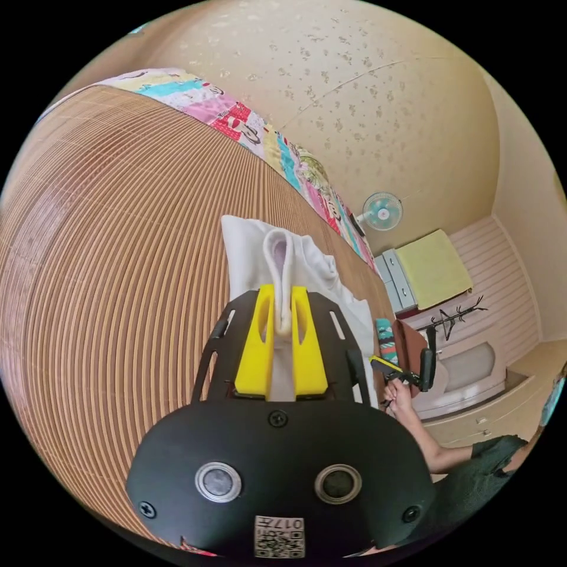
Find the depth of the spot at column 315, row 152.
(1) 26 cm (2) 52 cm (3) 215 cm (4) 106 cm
(4)
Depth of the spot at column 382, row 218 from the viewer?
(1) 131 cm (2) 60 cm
(1)
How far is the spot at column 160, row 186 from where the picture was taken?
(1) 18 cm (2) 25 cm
(1)
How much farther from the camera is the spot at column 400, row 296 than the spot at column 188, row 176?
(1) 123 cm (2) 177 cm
(2)
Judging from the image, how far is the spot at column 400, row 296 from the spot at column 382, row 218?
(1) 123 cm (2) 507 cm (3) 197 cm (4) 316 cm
(1)
